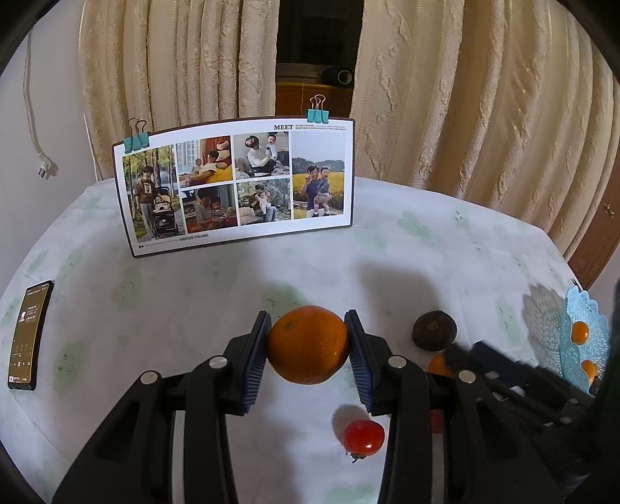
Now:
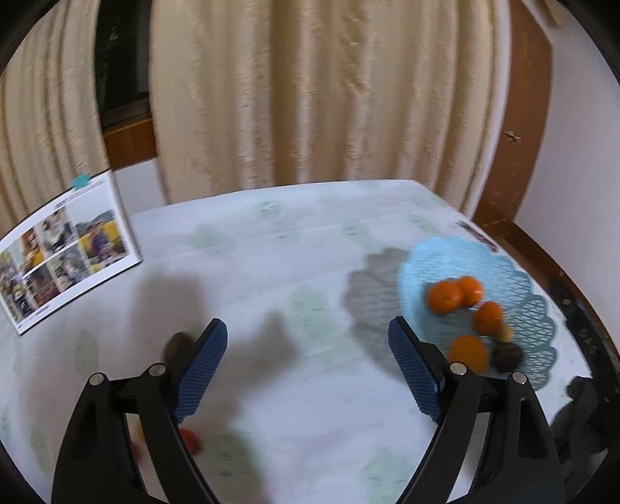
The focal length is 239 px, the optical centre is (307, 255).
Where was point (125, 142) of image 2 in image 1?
[296, 99]
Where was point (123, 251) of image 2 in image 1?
[339, 208]
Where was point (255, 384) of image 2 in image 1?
hidden
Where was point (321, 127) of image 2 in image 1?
[479, 155]
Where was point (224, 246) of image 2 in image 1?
[436, 240]
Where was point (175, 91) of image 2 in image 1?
[371, 71]
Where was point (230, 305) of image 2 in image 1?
[459, 296]
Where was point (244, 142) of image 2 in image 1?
[429, 146]
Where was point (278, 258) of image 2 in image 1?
[480, 266]
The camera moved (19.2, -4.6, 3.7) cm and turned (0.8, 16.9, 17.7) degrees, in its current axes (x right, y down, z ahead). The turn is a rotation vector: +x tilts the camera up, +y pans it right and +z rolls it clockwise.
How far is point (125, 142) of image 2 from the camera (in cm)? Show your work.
In image 1: (296, 99)
Lens distortion: too large to triangulate
Depth ≈ 44.7 cm
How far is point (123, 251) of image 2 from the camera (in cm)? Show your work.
In image 1: (339, 208)
Lens distortion: too large to triangulate
Depth ≈ 26.2 cm
